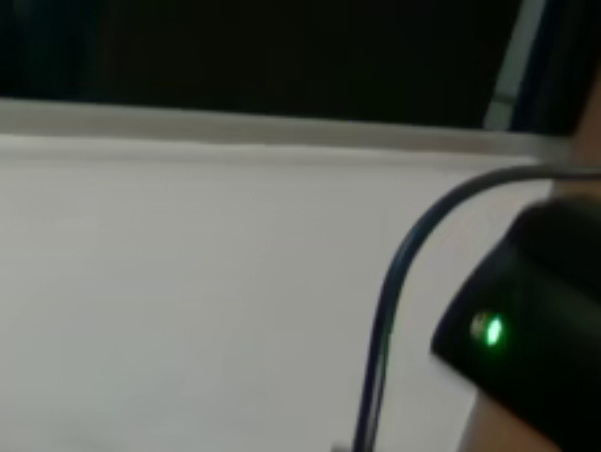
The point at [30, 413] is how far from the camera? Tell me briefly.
The camera sees the point at [30, 413] at a depth of 56.6 cm.
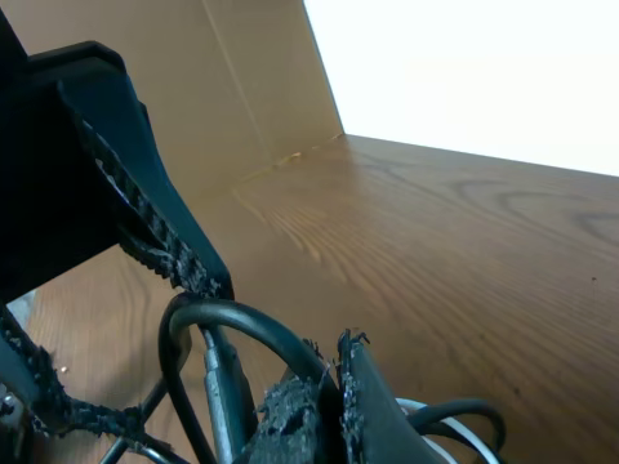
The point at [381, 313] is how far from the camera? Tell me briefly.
The camera sees the point at [381, 313] at a depth of 44.3 cm.
